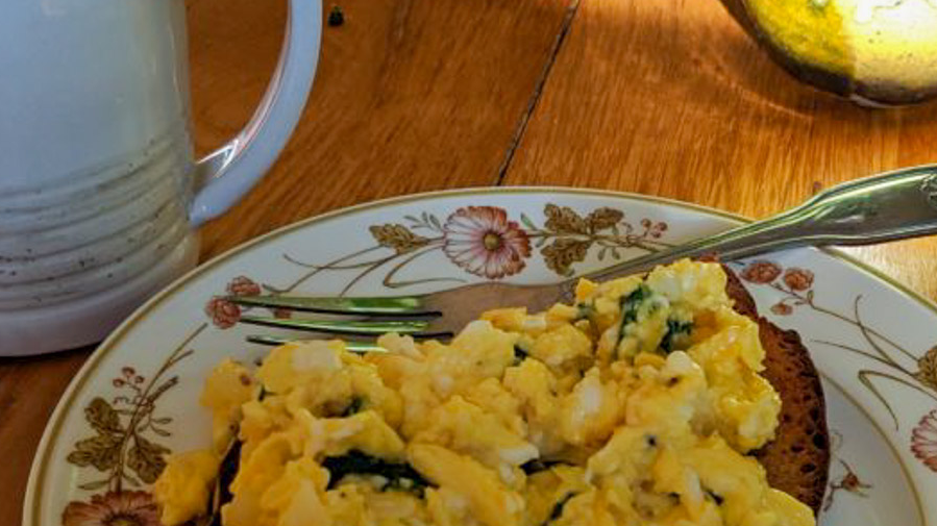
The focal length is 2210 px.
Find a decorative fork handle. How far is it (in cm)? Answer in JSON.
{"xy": [854, 217], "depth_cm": 52.8}
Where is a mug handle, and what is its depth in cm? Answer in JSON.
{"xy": [300, 46], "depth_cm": 49.5}
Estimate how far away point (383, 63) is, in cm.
61.7
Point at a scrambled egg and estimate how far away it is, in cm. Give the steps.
Location: (485, 472)
Endpoints: (170, 522), (775, 402)
Span in pixels = sqrt((775 - 170)^2 + (522 - 402)^2) = 617 px
Physical span: about 11.9 cm
Distance = focal length * physical span / span in pixels = 2210 * 11.9 / 617 = 42.6 cm
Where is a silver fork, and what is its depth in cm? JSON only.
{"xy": [729, 244], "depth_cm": 51.6}
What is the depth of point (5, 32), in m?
0.448
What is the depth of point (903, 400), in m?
0.485
